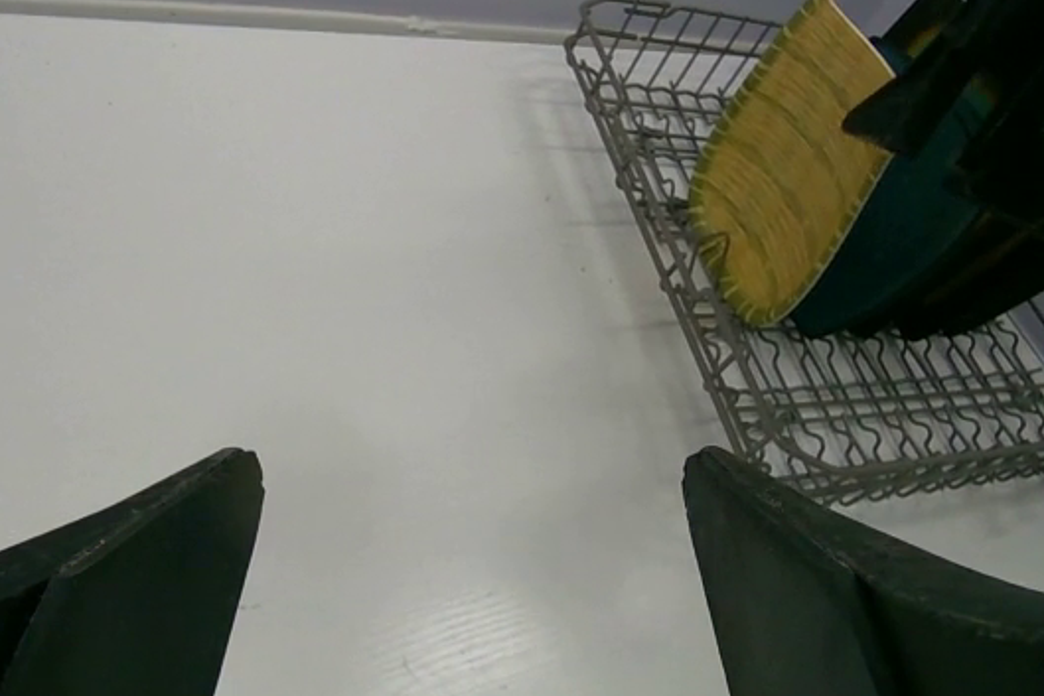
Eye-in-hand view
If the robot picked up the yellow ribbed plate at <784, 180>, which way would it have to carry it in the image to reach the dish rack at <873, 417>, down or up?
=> down
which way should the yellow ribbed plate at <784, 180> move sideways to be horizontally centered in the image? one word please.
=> left
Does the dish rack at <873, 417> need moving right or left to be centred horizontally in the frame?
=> left
